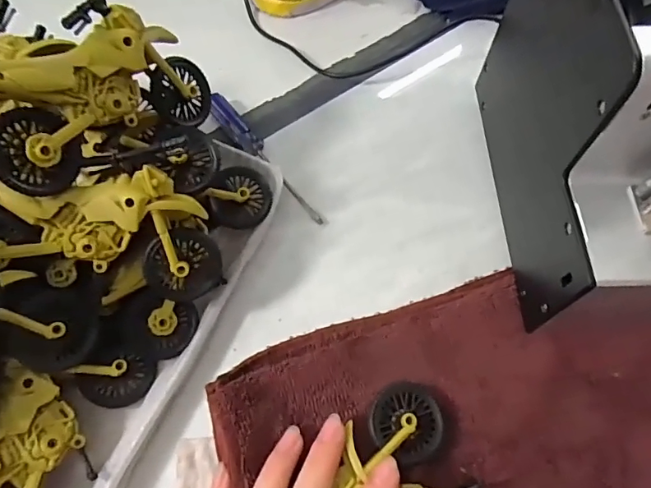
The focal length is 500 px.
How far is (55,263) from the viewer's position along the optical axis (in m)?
0.247

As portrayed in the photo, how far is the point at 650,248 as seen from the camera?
0.222 metres

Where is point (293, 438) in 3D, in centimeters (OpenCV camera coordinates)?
(-1.6, 9.5, 24.3)

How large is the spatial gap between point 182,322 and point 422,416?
13.6cm

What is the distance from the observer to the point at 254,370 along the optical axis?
259mm

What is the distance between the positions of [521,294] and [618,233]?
71 millimetres

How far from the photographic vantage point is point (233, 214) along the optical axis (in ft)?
0.946

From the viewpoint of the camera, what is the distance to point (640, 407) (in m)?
0.260

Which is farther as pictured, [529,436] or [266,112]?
[266,112]

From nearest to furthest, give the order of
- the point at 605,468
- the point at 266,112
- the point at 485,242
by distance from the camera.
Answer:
the point at 605,468, the point at 485,242, the point at 266,112

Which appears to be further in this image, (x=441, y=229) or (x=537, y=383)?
(x=441, y=229)

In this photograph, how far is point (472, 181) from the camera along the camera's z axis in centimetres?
32.1

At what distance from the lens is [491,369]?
0.266m

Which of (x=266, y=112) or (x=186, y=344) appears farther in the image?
(x=266, y=112)

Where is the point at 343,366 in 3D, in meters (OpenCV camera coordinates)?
(0.010, 0.065, 0.265)

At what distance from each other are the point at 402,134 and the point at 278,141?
8.5 centimetres

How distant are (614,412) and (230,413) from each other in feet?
0.647

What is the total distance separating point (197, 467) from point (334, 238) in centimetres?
14.9

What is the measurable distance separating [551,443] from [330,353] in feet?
0.396

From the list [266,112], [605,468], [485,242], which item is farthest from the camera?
[266,112]

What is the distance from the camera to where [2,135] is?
212 mm

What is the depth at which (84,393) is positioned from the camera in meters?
0.253

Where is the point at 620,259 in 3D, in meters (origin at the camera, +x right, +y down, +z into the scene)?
(0.131, 0.007, 0.220)
